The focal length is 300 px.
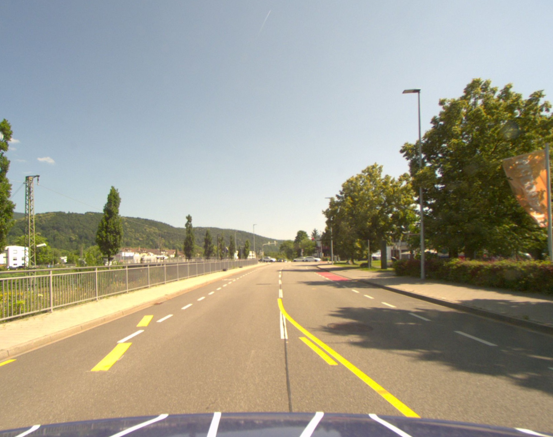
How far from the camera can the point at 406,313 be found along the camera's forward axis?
9.30m

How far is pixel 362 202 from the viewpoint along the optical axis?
109 feet

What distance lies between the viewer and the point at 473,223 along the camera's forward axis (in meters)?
16.7

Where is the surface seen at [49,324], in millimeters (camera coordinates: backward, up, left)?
(-6611, -2703, 5898)

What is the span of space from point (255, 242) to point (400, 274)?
5003 centimetres

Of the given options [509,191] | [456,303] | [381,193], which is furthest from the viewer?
[381,193]

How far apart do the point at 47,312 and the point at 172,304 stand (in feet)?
13.8

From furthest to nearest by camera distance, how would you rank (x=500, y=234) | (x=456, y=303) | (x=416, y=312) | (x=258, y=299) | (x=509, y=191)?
1. (x=509, y=191)
2. (x=500, y=234)
3. (x=258, y=299)
4. (x=456, y=303)
5. (x=416, y=312)

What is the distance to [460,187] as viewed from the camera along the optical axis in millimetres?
17002

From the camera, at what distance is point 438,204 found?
18564 millimetres

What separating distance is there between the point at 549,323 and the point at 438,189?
12.1 meters

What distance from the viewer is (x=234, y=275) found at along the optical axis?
28174 mm

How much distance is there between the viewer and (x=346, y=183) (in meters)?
36.4

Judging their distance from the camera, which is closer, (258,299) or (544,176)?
(258,299)

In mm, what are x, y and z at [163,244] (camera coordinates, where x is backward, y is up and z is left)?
(-21952, -1928, 8763)

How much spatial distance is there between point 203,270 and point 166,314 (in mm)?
18210

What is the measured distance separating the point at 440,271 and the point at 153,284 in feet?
48.1

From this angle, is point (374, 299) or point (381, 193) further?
point (381, 193)

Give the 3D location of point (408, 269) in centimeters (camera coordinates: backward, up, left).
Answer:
(-2082, -336, -799)

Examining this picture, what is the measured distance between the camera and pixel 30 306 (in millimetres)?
7564

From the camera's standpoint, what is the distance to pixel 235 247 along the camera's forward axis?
49.8m

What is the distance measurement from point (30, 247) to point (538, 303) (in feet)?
105
